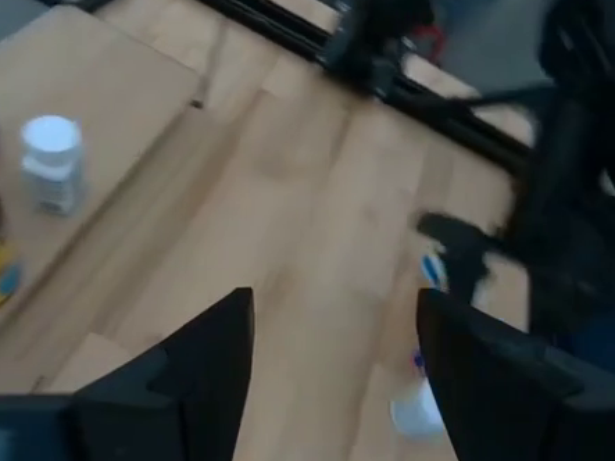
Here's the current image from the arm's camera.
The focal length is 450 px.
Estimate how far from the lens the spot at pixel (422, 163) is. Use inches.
Around 28.1in.
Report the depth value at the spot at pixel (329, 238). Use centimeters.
Around 56.5cm.
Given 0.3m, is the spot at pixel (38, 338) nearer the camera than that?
No.
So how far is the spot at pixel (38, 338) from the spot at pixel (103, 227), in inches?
Around 5.0in.
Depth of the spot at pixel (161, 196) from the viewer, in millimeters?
Around 509mm.
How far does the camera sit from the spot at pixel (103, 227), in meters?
Around 0.463m.
